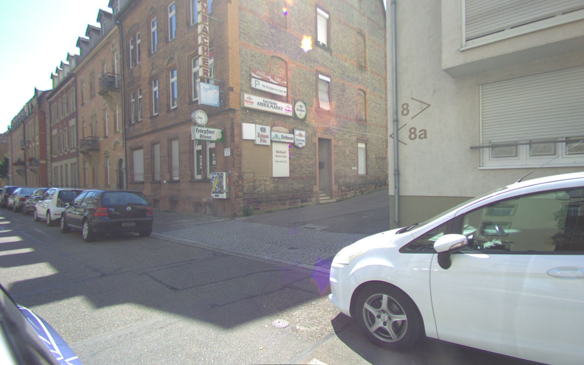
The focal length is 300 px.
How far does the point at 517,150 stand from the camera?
588cm

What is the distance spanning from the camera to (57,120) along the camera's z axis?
1307 inches

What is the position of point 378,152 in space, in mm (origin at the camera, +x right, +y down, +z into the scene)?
(6218, -1953, 20822)

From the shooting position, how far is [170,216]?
1424 cm

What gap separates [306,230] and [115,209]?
17.8 ft

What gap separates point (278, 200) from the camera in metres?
13.9

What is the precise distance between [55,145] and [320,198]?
34625mm

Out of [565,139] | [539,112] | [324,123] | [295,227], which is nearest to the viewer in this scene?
[565,139]

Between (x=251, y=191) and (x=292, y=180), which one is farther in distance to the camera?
(x=292, y=180)

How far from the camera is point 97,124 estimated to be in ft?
78.3

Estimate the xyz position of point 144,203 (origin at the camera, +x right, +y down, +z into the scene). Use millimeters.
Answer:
(-4197, 619, 8928)

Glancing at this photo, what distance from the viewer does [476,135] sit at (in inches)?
245

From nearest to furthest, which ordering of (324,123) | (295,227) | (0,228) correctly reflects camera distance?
1. (295,227)
2. (0,228)
3. (324,123)

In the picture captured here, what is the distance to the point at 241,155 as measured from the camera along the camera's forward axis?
12.4 meters

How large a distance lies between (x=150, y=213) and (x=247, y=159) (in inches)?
185

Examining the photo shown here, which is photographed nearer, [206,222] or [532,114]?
[532,114]

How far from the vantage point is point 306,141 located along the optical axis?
15401 millimetres

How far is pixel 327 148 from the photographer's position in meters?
17.2

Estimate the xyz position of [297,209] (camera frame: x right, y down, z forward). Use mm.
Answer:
(510, 1313, 14638)

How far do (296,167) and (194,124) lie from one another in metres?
5.12

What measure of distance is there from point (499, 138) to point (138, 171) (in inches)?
732

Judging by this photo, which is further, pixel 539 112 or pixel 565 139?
pixel 539 112

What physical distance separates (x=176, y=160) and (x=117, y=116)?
8.94 metres
